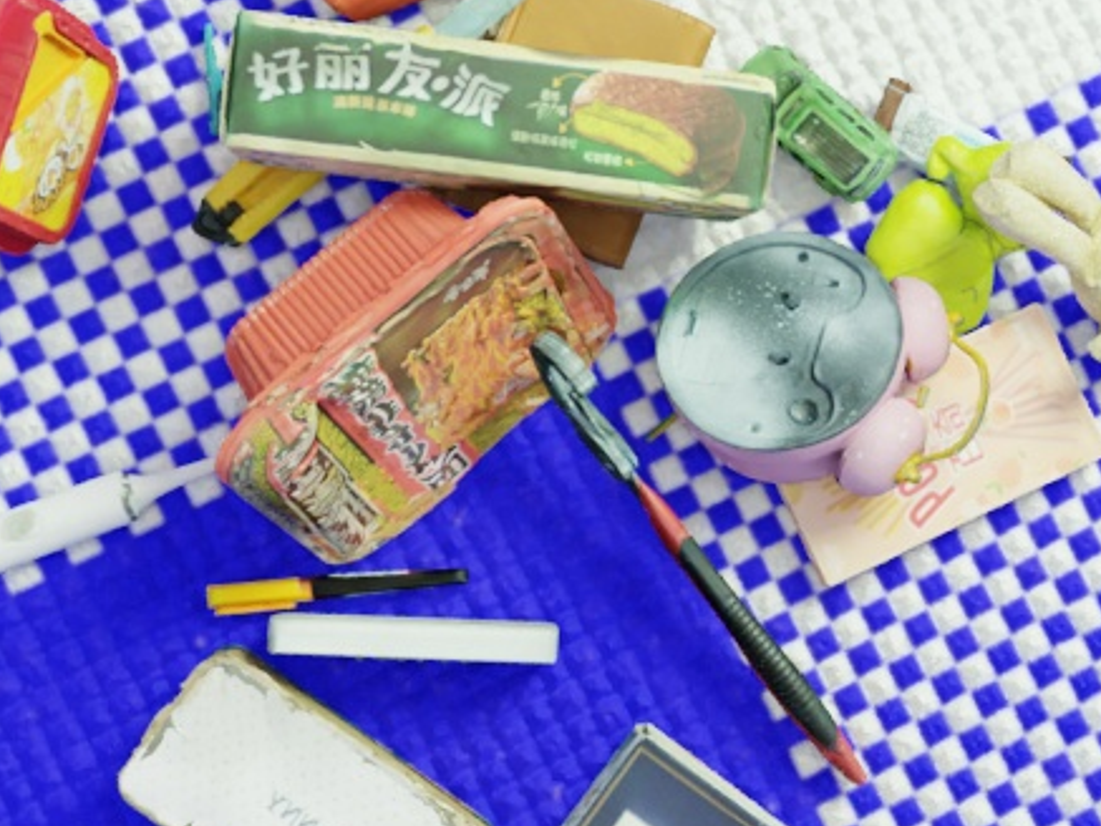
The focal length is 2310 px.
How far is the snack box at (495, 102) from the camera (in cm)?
105.1
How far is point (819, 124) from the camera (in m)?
1.115
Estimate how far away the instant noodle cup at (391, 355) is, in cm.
106.2
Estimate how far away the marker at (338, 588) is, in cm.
110.8
